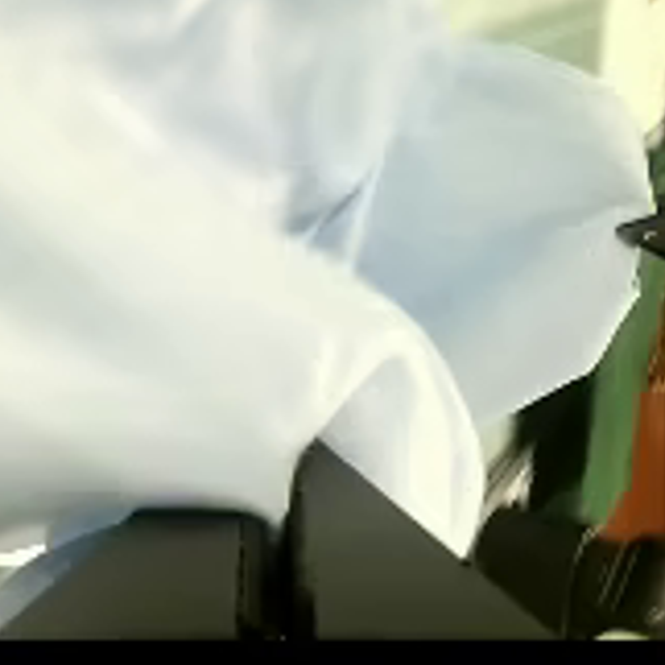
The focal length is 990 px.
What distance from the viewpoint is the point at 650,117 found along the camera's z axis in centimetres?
87.7

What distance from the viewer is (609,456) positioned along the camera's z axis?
2.925 feet

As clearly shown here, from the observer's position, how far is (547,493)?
2.608ft

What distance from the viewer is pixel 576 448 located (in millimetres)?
830

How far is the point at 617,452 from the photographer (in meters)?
0.913

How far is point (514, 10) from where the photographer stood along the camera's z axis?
0.584 meters

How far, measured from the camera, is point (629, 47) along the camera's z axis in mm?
795
